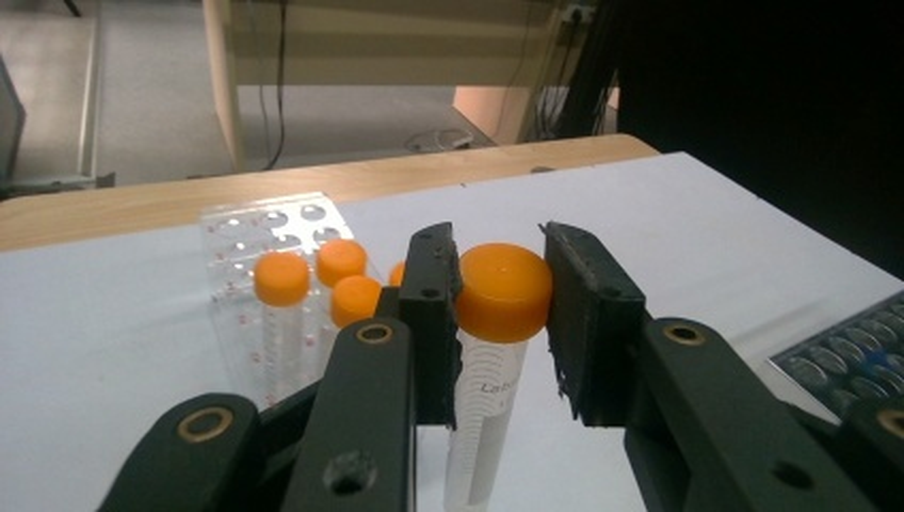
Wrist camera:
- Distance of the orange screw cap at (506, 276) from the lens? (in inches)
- Somewhere near 4.0 inches.
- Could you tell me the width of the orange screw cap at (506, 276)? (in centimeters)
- Something like 1.8 centimeters.
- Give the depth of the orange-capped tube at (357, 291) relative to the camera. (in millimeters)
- That's 177 millimeters.
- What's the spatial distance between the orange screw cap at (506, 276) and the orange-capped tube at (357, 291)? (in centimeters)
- About 8.9 centimeters.
